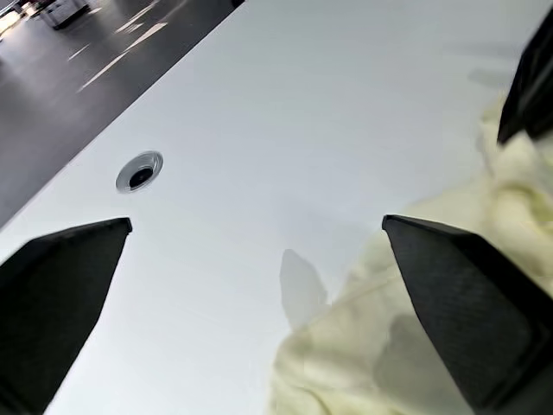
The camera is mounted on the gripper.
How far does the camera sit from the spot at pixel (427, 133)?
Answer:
Around 20.4 cm.
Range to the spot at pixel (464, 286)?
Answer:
Close to 6.0 cm.
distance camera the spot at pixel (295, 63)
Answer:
Looks like 33.9 cm.
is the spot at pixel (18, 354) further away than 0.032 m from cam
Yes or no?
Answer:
yes
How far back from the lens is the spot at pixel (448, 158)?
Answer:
Close to 18.4 cm.
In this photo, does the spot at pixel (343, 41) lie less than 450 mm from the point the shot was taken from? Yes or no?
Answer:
yes
